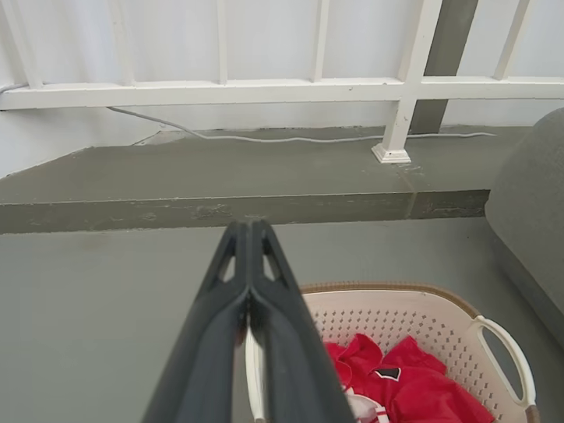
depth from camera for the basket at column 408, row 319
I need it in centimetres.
55.7 centimetres or so.
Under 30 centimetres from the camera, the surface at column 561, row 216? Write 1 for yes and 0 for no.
0
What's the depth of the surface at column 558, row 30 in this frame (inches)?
40.8 inches from the camera.
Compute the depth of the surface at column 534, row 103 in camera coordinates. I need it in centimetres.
114.8 centimetres, roughly.
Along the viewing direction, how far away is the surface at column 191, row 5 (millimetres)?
The surface at column 191, row 5 sits about 893 millimetres away.
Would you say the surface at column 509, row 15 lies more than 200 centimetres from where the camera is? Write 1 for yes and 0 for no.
0
